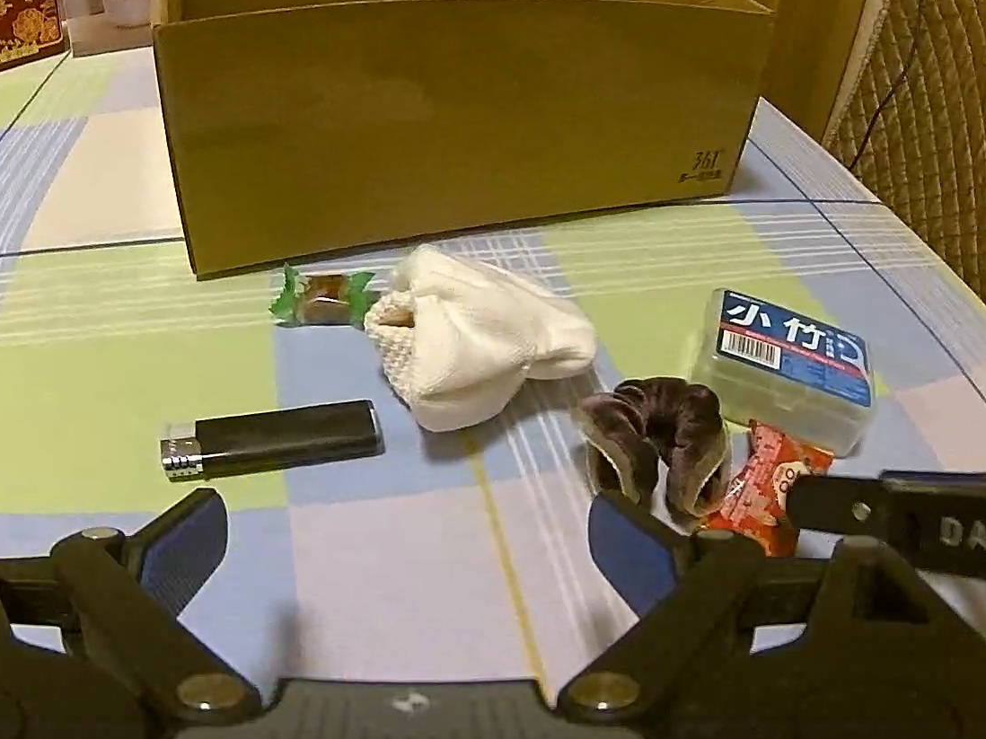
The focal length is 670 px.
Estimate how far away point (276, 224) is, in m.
0.313
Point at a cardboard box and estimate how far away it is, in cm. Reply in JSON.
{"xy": [379, 80], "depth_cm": 27.6}
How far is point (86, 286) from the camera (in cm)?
31.4
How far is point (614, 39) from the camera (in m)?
0.296
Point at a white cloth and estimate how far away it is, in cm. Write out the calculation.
Position in the image: (463, 331)
Opposite edges: (436, 248), (512, 395)
Size in pixels = sqrt((512 - 436)^2 + (395 - 248)^2) = 165 px
True size ≈ 6.1 cm
Distance = focal length * true size / size in pixels = 670 * 6.1 / 165 = 24.8 cm
